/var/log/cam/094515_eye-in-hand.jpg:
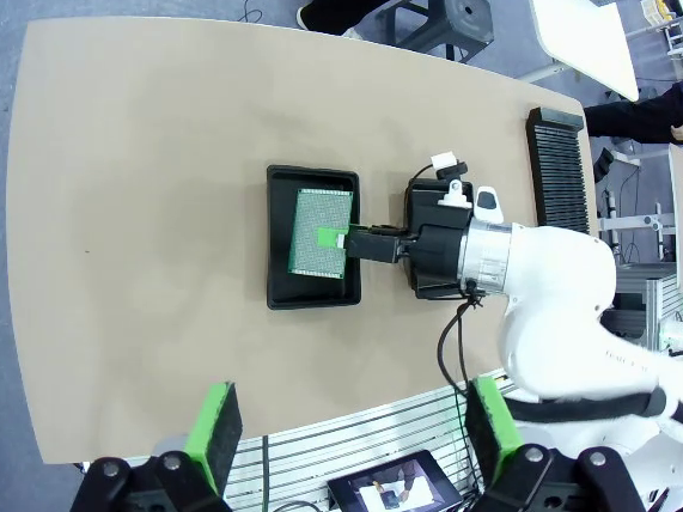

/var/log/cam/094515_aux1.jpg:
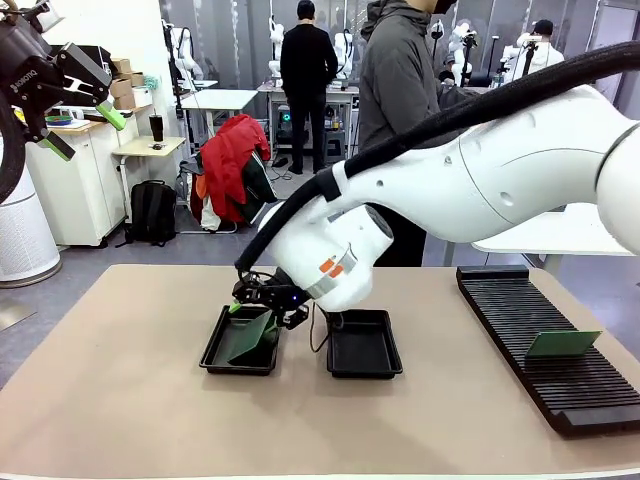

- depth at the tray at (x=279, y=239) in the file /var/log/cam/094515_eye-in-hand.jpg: 59 centimetres
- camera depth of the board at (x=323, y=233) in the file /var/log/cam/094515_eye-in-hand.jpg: 54 centimetres
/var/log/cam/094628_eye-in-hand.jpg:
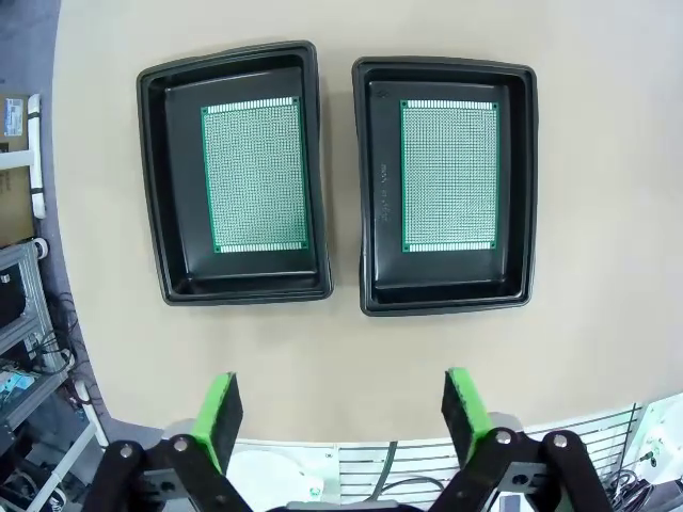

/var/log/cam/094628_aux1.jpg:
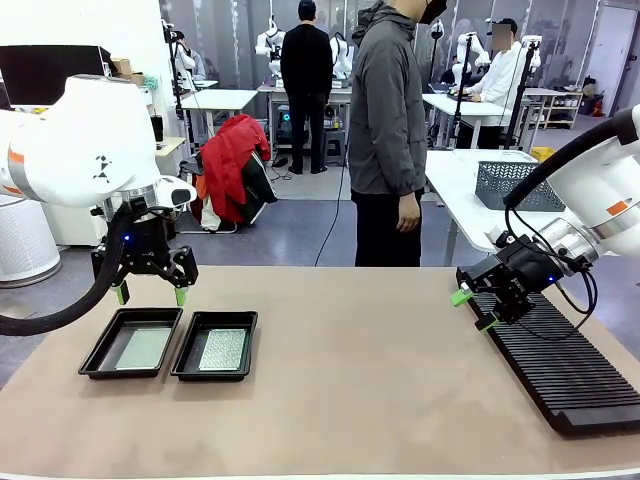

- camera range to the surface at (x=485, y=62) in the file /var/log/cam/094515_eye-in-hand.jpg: 204 centimetres
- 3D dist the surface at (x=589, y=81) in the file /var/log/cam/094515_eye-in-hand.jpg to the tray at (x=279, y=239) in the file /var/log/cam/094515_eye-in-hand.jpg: 309 centimetres
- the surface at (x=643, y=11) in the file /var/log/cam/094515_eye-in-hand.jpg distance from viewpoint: 325 centimetres
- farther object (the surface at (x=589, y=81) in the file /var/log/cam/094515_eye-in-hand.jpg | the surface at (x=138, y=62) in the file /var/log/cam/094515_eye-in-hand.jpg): The surface at (x=589, y=81) in the file /var/log/cam/094515_eye-in-hand.jpg
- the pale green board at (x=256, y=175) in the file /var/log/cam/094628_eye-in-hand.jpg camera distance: 29 centimetres
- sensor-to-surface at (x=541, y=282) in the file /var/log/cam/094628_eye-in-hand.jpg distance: 31 centimetres
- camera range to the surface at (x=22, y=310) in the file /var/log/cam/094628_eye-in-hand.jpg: 108 centimetres
